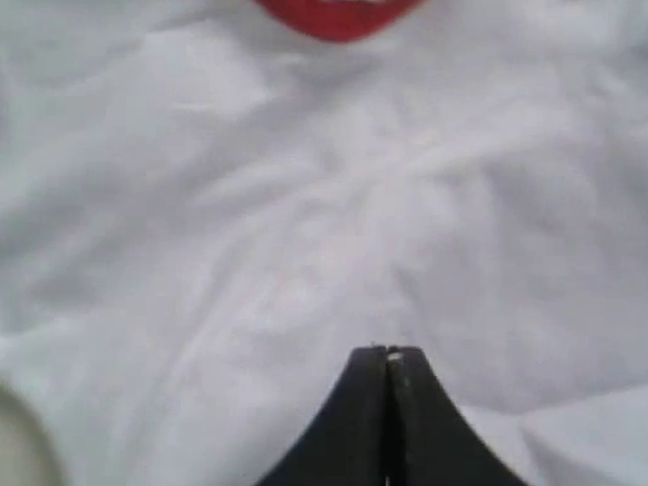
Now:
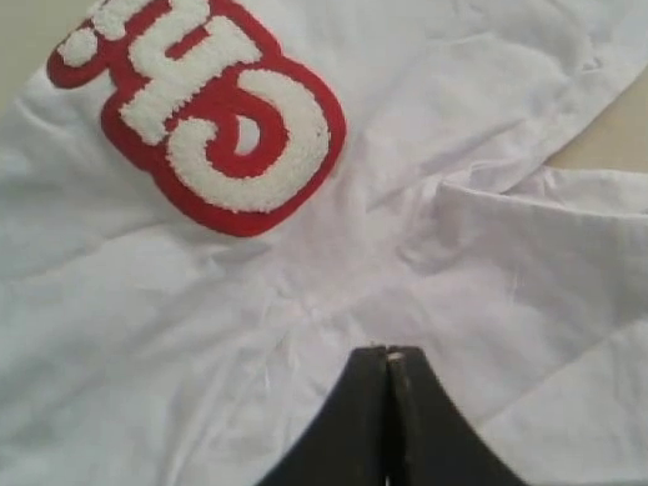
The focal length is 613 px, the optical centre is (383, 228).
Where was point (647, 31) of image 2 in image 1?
out of view
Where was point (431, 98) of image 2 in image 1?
out of view
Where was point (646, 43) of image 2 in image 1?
out of view
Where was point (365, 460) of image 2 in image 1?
on the gripper
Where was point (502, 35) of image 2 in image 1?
out of view
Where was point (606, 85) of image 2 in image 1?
out of view
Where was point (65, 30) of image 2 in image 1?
out of view
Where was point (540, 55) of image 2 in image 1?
out of view
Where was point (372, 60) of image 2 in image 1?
out of view
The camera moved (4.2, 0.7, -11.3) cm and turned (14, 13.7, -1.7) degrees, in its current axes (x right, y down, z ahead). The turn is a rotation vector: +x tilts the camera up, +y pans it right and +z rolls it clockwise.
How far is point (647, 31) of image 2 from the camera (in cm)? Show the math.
In image 1: out of view, so can't triangulate
Depth ~ 29.9 cm
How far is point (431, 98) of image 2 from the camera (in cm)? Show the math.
In image 1: out of view, so can't triangulate
Depth ~ 26.8 cm
